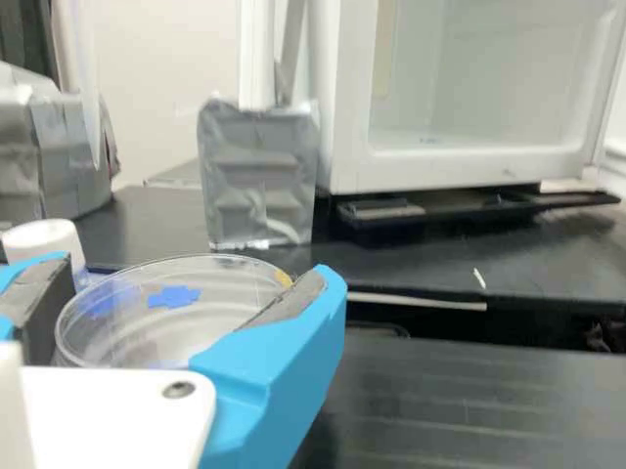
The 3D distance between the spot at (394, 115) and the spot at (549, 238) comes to 38 cm.
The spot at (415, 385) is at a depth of 19 cm.
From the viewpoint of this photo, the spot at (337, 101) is 36 cm away.
